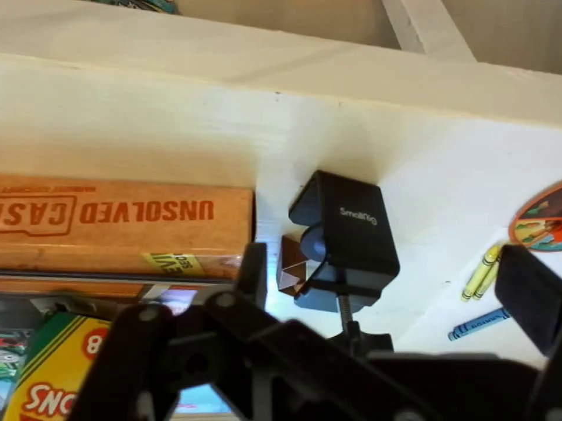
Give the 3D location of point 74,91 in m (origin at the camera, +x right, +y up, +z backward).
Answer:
(-0.104, 0.060, -0.223)

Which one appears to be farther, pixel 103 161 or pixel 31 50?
pixel 103 161

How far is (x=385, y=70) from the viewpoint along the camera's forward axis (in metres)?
0.260

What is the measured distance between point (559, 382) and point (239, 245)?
191mm

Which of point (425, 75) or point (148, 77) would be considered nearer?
point (148, 77)

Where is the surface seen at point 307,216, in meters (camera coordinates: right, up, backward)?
(0.018, -0.004, -0.290)

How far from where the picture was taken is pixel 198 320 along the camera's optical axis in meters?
0.114

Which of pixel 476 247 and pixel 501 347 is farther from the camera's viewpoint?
pixel 501 347

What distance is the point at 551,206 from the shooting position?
30.8 centimetres

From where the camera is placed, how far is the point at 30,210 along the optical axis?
0.816 ft

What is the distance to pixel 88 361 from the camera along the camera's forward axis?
0.268 metres

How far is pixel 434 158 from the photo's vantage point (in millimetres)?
267

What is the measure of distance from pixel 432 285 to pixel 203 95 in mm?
275

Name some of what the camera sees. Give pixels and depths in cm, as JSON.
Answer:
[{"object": "small brown wooden block", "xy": [290, 265], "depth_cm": 32.1}, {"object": "blue crayon", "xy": [477, 325], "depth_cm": 45.5}, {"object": "clamp marked SmallRig", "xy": [360, 228], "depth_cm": 24.8}, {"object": "flat brown box", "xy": [86, 216], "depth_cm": 25.1}]

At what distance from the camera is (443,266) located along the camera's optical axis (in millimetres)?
365

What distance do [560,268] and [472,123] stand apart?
219 mm

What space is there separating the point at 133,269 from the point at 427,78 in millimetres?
212

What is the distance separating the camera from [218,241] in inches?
9.89
